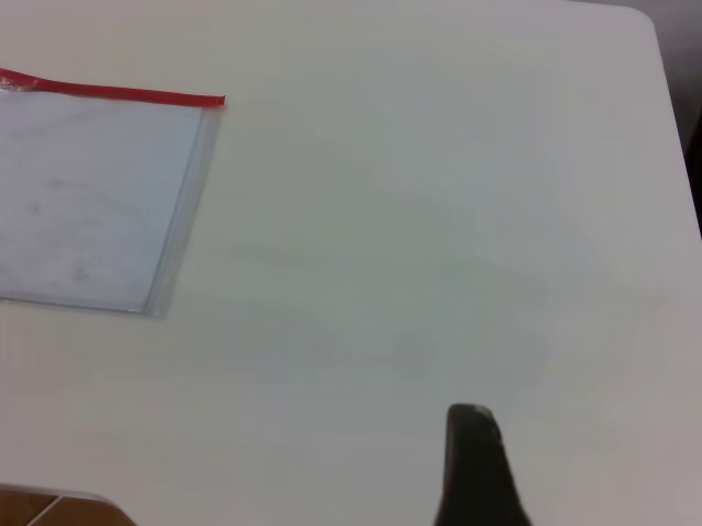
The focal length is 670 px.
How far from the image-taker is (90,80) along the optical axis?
650 mm

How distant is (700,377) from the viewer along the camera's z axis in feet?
1.651

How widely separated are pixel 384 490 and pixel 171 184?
1.035 feet

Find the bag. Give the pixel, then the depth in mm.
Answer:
(89, 197), 577 mm

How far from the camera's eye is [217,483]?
454mm

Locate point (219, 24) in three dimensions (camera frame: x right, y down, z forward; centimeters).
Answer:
(-13.0, -25.4, 69.7)

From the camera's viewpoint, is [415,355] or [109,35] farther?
[109,35]

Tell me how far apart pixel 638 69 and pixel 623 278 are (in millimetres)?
255

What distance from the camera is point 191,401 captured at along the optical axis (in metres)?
0.483

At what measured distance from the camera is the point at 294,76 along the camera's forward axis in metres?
0.661

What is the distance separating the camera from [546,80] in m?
0.665

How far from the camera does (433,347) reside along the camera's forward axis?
20.08 inches

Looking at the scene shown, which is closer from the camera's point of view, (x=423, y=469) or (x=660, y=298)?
(x=423, y=469)

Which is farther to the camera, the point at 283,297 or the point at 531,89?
the point at 531,89

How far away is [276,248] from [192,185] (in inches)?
3.94

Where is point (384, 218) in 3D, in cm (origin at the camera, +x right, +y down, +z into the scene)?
(3.4, -4.3, 57.3)

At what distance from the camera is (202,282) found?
536 millimetres

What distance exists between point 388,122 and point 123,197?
0.822ft
